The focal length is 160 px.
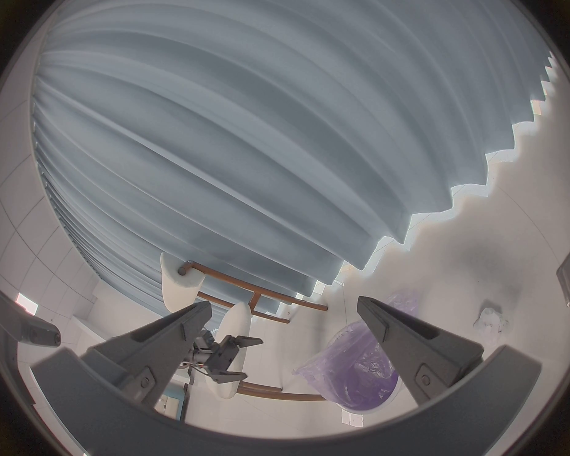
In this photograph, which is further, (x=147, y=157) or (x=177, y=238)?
(x=177, y=238)

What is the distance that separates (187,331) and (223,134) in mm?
490

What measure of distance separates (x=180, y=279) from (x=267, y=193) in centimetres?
37.6

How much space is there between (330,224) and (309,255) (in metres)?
0.199

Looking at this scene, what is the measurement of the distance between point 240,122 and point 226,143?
7.9cm

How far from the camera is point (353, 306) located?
632 mm

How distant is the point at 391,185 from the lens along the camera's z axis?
0.457 m

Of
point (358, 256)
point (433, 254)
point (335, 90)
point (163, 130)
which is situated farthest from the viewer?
point (358, 256)

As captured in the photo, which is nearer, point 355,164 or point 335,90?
point 335,90

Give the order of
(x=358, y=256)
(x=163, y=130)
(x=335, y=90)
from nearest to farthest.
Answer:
(x=335, y=90) → (x=163, y=130) → (x=358, y=256)

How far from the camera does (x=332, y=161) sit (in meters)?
0.384

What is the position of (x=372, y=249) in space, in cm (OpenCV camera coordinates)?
(38.7, 9.4, 64.7)

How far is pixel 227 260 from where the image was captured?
27.77 inches

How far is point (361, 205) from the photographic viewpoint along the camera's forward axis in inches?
17.83

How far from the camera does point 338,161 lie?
39.0cm

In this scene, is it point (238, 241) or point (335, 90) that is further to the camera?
point (238, 241)

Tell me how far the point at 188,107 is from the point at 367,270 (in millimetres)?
912

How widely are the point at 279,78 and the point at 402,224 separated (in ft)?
1.991

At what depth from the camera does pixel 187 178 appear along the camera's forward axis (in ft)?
1.674

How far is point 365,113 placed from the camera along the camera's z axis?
0.952 feet

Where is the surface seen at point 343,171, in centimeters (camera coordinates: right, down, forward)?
(15.7, -15.2, 39.7)

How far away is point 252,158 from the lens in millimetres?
447

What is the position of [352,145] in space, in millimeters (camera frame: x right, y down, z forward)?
(190, -232, 399)
